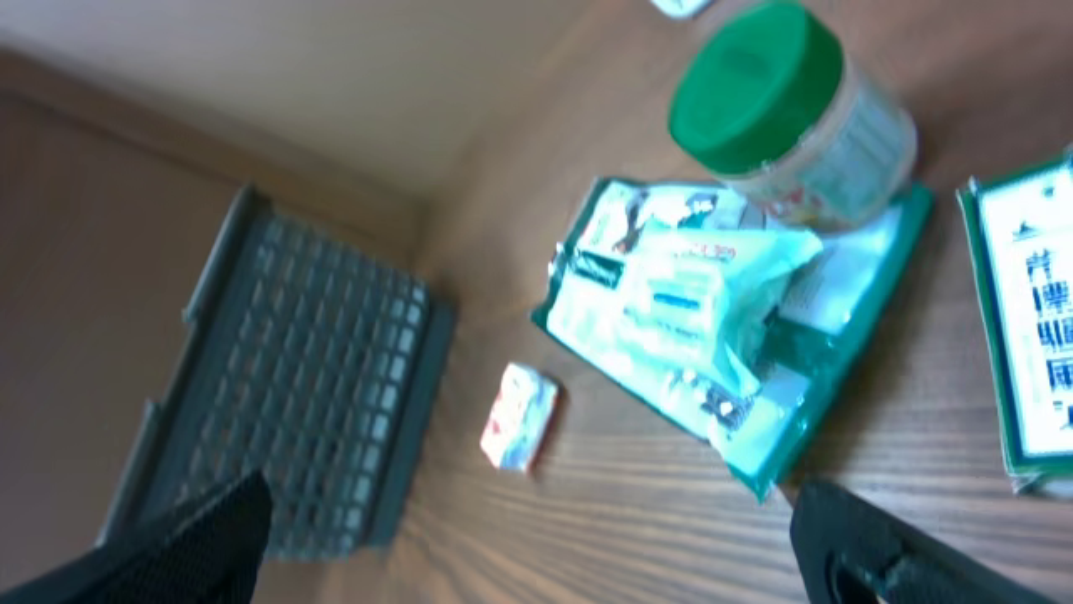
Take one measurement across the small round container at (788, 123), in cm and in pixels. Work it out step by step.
Real size ≈ 9.6 cm
Edge pixels: (706, 47), (888, 201)
Size in pixels = √((888 − 706)² + (201 − 47)²) = 238 px
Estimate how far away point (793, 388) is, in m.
0.22
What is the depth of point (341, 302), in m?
0.63
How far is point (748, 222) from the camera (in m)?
0.29
